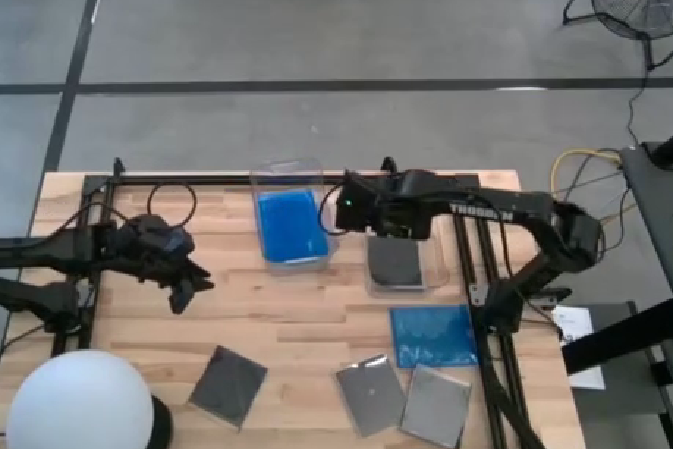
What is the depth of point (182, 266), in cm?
89.7
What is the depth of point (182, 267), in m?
0.899
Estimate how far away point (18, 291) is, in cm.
84.4
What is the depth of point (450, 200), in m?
0.717
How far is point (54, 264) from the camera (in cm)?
73.2
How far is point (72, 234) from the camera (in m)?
0.747
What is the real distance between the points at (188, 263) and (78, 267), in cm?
21.7
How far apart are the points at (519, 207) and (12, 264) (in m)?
0.762
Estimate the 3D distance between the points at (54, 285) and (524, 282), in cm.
85.9
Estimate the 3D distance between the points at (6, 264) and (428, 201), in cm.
65.6
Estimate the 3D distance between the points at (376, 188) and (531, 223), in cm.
24.3
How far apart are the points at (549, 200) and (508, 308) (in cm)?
29.3
